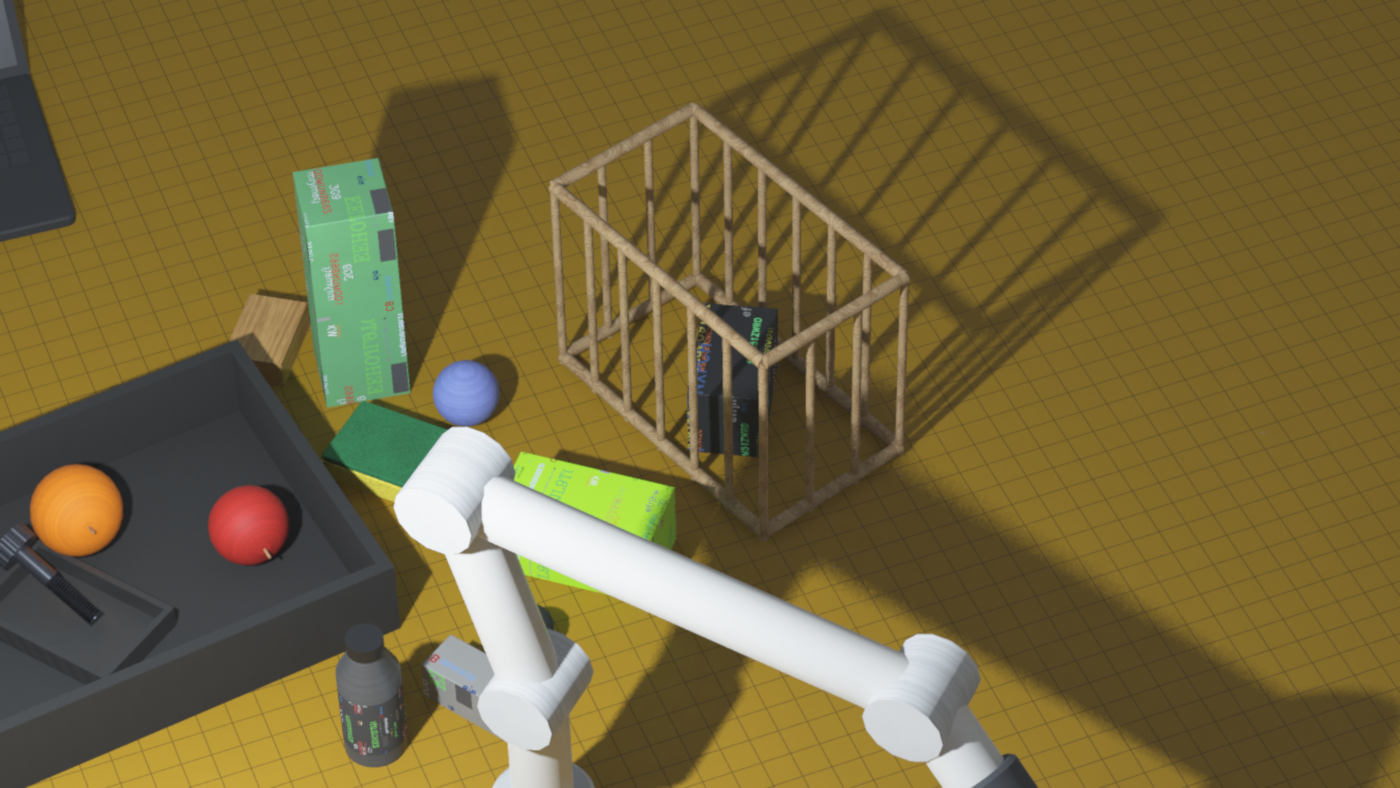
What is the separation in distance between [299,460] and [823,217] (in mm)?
479

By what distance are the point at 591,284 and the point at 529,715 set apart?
1.666ft

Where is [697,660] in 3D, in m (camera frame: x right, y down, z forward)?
(-0.002, 0.216, 3.215)

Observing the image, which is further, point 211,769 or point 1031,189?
point 1031,189

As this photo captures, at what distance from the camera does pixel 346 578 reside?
3.182 meters

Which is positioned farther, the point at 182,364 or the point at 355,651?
the point at 182,364

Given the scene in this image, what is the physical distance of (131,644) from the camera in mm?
3203

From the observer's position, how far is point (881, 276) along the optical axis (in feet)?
11.558

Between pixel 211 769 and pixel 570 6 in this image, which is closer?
pixel 211 769

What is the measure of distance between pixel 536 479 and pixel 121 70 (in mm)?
721

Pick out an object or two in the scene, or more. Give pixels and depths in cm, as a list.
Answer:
- box [743,379]: 333.6 cm
- block [272,334]: 344.2 cm

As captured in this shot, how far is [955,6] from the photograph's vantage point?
3.778m

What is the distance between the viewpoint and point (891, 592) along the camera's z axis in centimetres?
326.3

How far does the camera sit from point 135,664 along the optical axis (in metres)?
3.122

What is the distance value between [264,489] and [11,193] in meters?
0.494

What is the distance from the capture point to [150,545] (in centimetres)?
330.7

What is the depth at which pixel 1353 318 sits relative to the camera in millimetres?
3478

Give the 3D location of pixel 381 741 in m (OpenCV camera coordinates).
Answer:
(-0.251, 0.273, 3.121)
